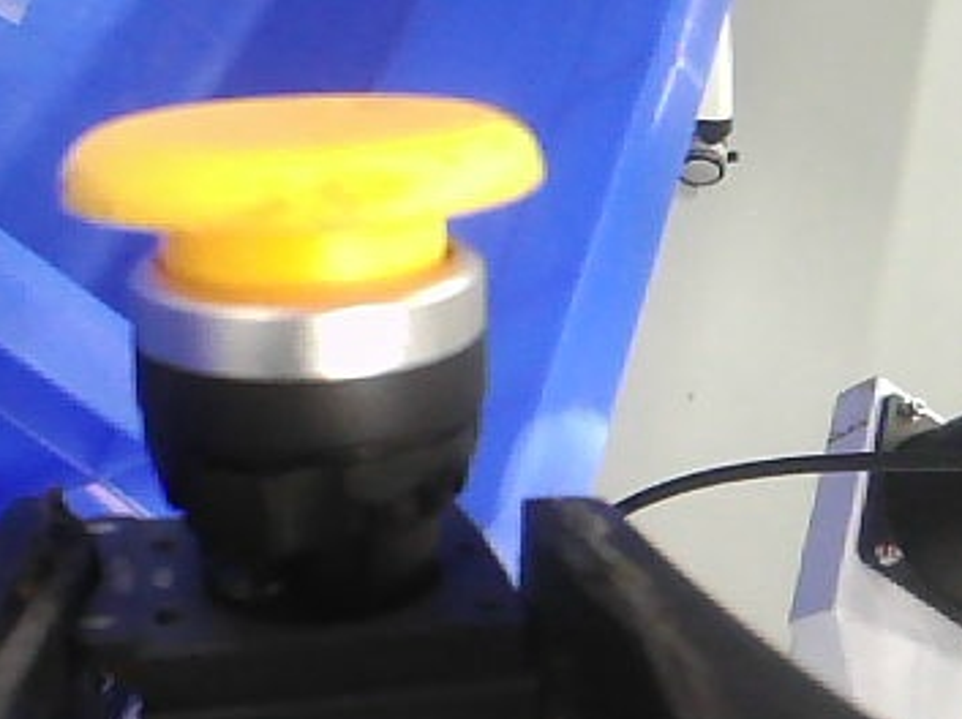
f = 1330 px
Longest side of the yellow button — how long?
a) 2.0 centimetres
b) 5.7 centimetres
c) 9.7 centimetres
d) 3.4 centimetres
Answer: d) 3.4 centimetres
